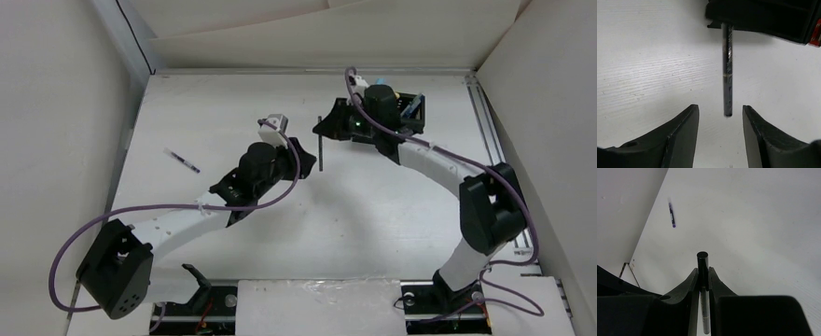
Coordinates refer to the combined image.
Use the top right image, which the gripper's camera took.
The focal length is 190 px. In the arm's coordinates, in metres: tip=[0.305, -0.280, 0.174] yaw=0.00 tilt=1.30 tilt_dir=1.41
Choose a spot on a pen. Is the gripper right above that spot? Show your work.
Pen: at (727, 78)
Where the gripper would land: (670, 133)
Gap right in the image ≈ 0.015 m
Gap up in the image ≈ 0.035 m
Image right, in the arm's axes = (cos(yaw), sin(yaw)) = (cos(0.00), sin(0.00)) = (1.000, 0.000)
Image up, in the arm's axes = (-sin(yaw), cos(yaw)) = (0.000, 1.000)
Move = gap right * image right + gap up * image up = 0.015 * (1.000, 0.000) + 0.035 * (0.000, 1.000) = (0.015, 0.035) m
Goal = tip + move = (0.305, -0.280) + (0.015, 0.035) = (0.320, -0.245) m
Length of the move = sqrt(0.015^2 + 0.035^2) = 0.038 m
Lined up (within 0.02 m)? 0.038 >= 0.02, so no
